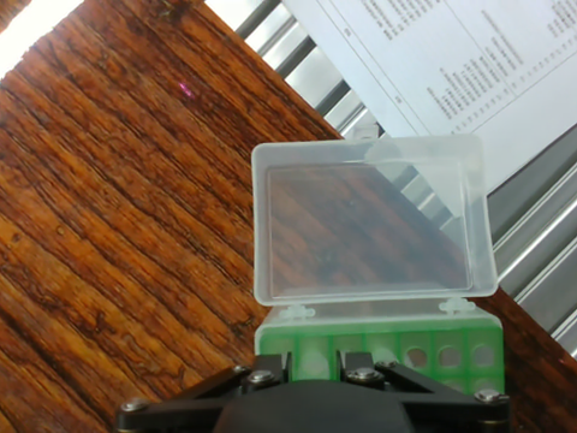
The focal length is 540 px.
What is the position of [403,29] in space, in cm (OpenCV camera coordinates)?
(8.3, -13.5, 38.8)

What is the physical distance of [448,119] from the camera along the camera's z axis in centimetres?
38.9

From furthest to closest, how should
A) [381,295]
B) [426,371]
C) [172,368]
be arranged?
[172,368] → [381,295] → [426,371]

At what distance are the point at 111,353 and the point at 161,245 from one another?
0.288 feet

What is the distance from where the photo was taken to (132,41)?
0.401m

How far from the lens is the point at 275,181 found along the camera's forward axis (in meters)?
0.307

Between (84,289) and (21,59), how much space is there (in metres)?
0.172

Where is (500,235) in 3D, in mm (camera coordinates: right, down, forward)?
(158, 14, 395)

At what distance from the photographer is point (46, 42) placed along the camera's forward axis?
15.94 inches

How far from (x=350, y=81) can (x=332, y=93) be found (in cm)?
1.6

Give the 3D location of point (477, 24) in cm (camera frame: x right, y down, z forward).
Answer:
(13.7, -13.9, 38.5)

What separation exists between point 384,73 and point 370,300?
18.2 centimetres

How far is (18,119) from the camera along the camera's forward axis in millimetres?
409

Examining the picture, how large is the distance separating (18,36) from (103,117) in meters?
0.083

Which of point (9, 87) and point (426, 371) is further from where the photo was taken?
point (9, 87)

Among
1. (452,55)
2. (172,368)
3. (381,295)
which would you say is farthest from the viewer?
(172,368)

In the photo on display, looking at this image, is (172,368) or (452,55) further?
(172,368)

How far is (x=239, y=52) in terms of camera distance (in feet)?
1.304

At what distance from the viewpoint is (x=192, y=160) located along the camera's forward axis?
40.3cm

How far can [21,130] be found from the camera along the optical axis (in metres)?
0.409

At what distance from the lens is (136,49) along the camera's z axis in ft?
1.317

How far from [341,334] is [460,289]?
77 millimetres

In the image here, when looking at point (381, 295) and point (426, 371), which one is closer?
point (426, 371)
